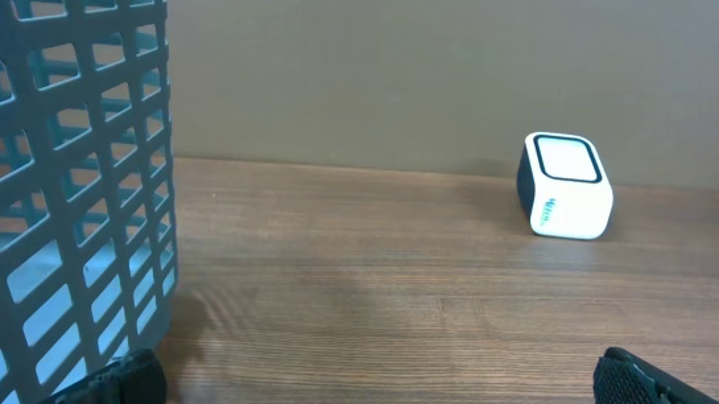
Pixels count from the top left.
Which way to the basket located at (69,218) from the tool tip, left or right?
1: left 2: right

1: left

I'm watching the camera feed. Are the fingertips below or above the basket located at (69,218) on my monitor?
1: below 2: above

1: below

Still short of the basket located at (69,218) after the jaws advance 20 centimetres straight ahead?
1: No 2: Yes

1: No

